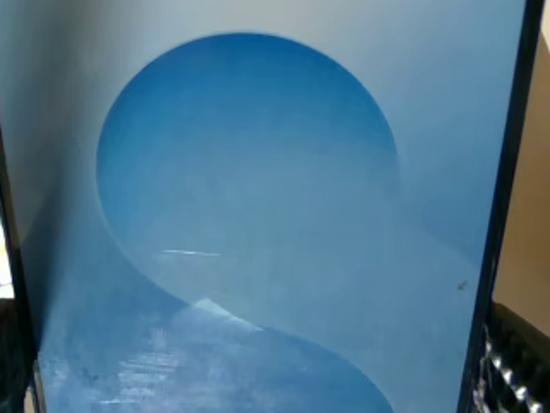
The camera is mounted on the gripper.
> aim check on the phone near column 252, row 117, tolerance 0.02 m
No.
